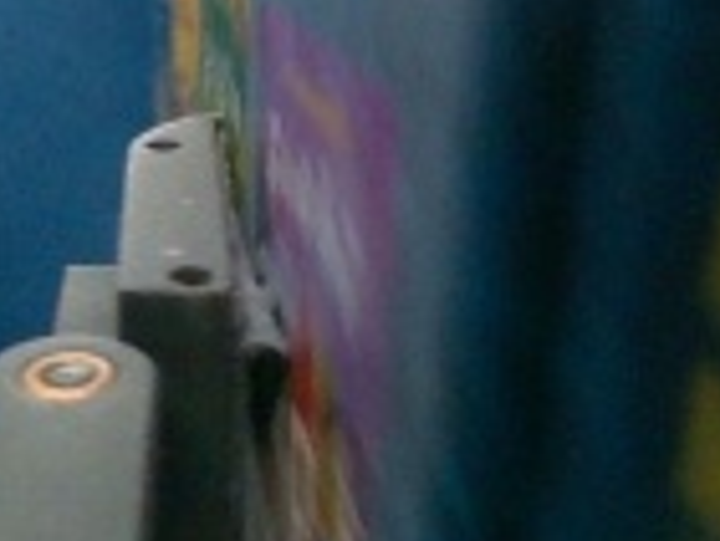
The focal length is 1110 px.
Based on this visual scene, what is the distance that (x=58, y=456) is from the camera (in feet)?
0.23

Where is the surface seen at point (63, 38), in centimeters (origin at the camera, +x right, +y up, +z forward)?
(-6.7, 5.2, 24.2)

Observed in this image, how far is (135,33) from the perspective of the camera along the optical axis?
0.802ft

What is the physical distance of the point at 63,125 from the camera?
0.818 ft

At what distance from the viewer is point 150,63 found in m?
0.25

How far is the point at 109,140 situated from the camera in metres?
0.25

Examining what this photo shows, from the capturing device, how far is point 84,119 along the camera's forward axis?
250 mm

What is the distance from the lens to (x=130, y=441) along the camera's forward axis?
0.236 ft

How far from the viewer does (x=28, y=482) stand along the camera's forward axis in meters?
0.07

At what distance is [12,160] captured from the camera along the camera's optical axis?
9.83 inches
